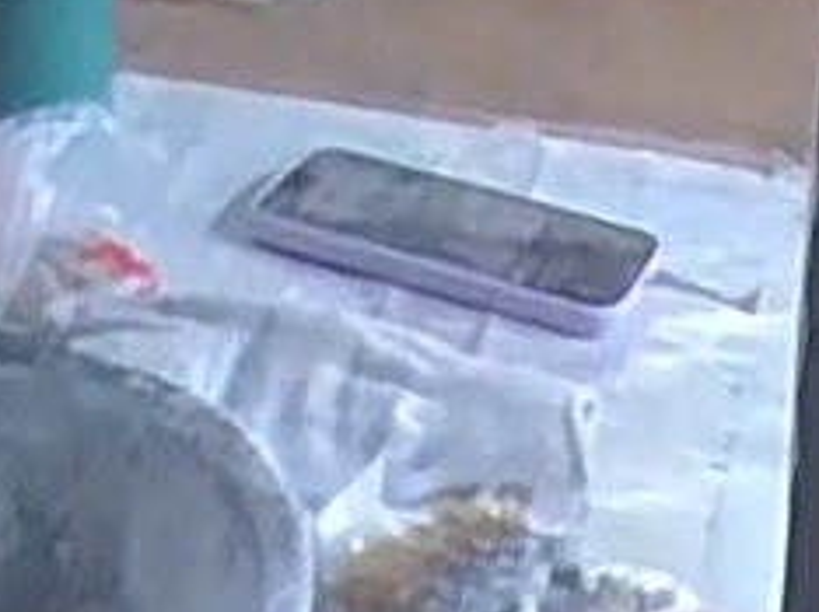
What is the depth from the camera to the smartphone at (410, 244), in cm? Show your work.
Edges: (248, 186), (634, 293)
Actual size parallel to the image plane ≈ 15.6 cm
Apparent size = √((634 - 248)² + (293 - 186)²) = 401 px
Focal length ≈ 2010 px
Depth = focal length × actual size / apparent size = 2010 × 15.6 / 401 = 78.2 cm
